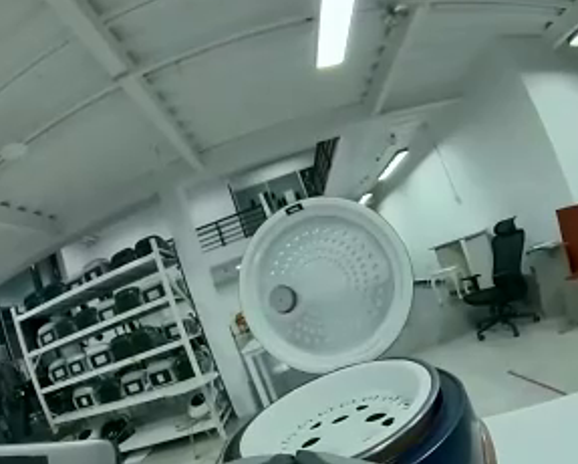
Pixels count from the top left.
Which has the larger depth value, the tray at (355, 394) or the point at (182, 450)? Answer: The point at (182, 450) is the farther one.
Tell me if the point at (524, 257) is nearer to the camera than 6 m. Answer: yes
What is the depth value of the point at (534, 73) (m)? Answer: It's about 2.49 m away.
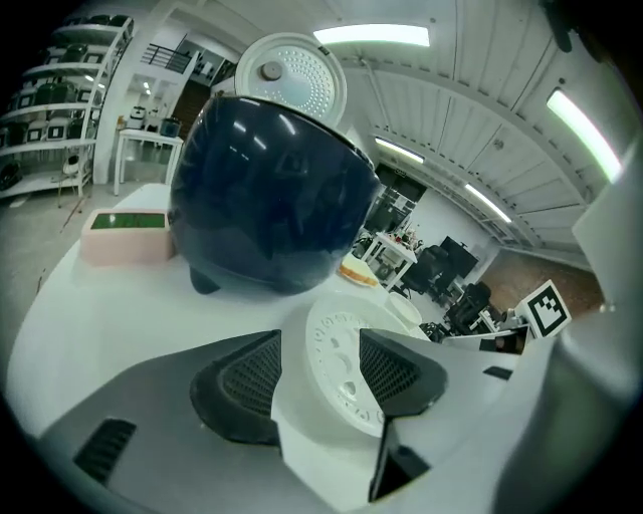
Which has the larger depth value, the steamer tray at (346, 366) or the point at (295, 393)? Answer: The steamer tray at (346, 366) is the farther one.
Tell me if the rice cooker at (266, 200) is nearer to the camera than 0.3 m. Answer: yes
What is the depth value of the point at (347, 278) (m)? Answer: It's about 0.39 m away.
